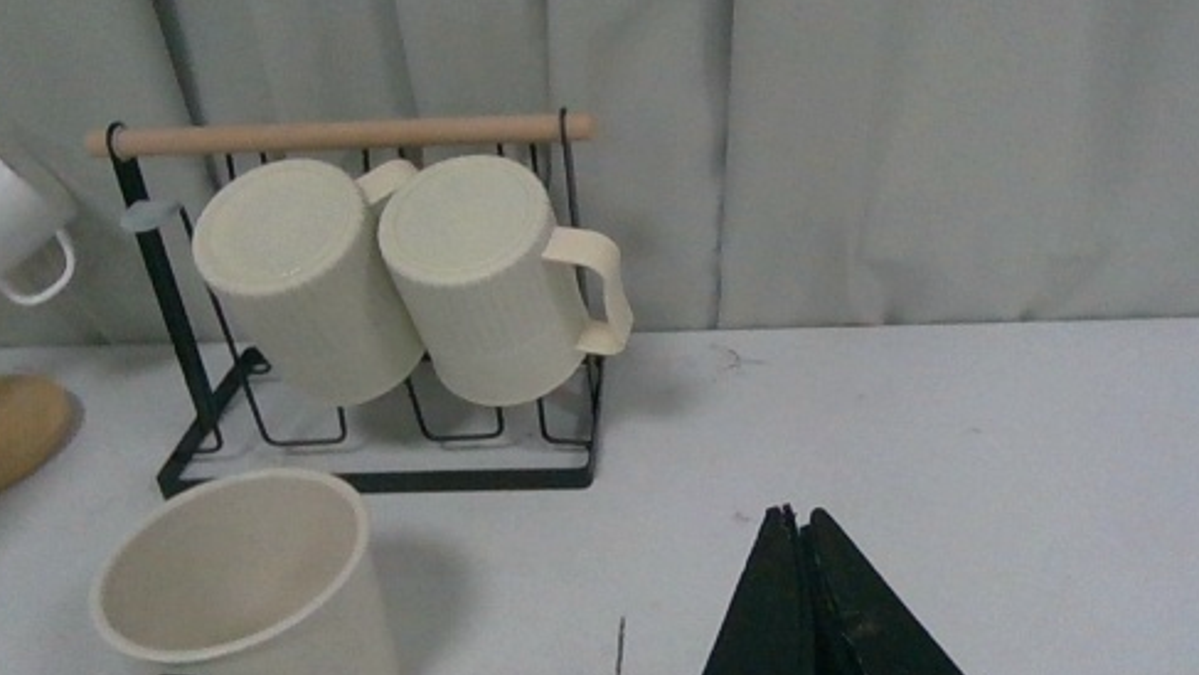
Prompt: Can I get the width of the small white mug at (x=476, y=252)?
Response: Roughly 8.6cm.

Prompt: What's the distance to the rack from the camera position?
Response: Roughly 53.4cm.

